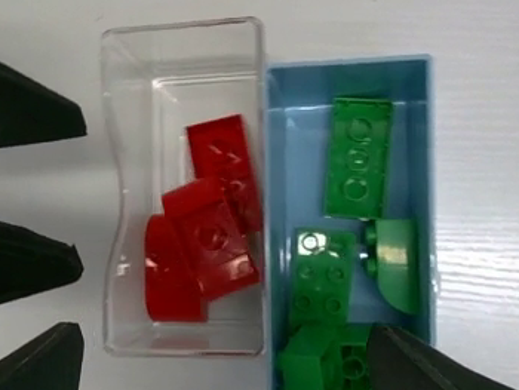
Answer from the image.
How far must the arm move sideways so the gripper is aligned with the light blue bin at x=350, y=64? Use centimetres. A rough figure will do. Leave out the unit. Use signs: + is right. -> 6
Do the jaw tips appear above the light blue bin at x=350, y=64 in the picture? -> no
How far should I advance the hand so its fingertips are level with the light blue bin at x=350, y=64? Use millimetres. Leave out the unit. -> 150
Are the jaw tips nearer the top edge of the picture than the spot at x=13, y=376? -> yes
